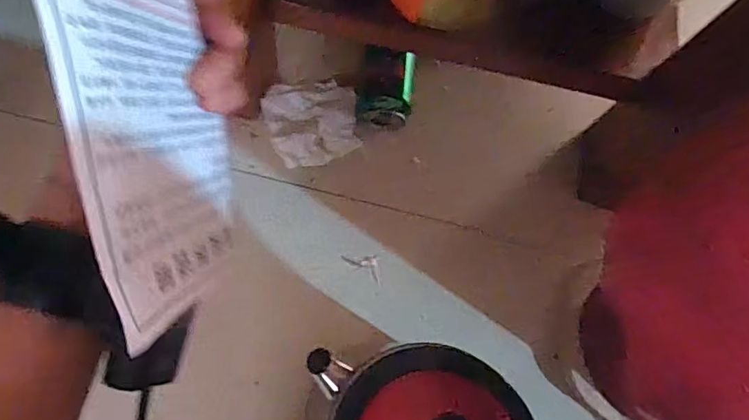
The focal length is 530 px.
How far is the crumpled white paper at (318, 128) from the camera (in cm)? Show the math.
Edge pixels: (260, 118), (356, 118)
Real size ≈ 11.7 cm
Size in the image = 356 - 260 = 96 px
Depth = focal length · real size / size in the image = 530 · 11.7 / 96 = 64.6 cm
